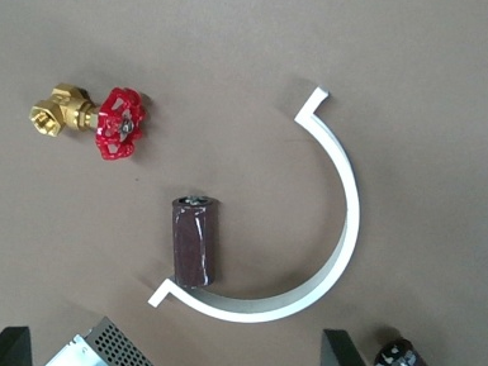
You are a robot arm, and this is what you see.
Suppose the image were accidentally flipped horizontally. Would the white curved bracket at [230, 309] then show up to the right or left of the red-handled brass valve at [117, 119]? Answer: left
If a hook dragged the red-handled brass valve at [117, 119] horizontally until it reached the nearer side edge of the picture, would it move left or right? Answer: left
